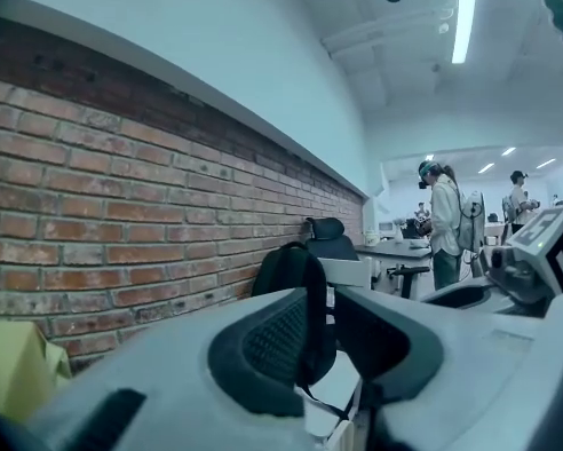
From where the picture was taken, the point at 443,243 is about 0.93 metres away.
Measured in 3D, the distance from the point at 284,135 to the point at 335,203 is 1.04 metres.
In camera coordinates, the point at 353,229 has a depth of 2.13 metres.
